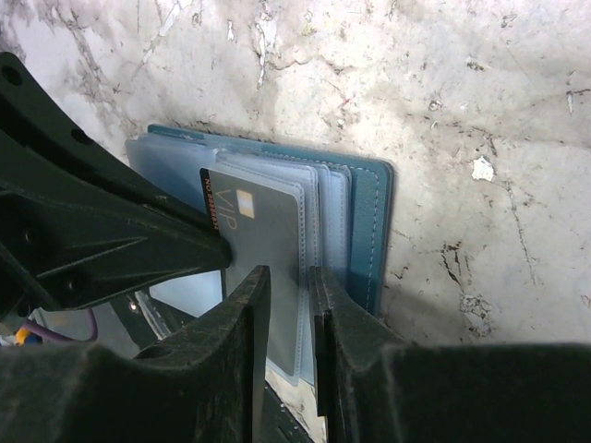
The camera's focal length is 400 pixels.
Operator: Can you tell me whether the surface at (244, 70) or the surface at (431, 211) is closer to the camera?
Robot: The surface at (431, 211).
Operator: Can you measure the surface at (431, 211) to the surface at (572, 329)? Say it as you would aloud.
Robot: Five centimetres.
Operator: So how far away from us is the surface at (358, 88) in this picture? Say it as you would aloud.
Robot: Thirteen centimetres.
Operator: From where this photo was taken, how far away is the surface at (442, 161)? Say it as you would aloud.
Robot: Twelve centimetres.
